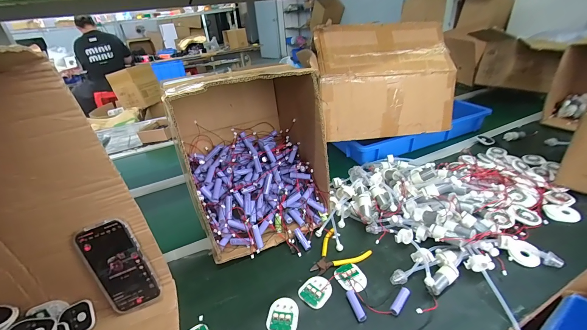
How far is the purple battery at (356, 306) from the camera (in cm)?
45.9
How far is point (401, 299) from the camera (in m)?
0.445
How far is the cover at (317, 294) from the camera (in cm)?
48.8
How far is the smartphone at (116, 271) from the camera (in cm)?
46.0
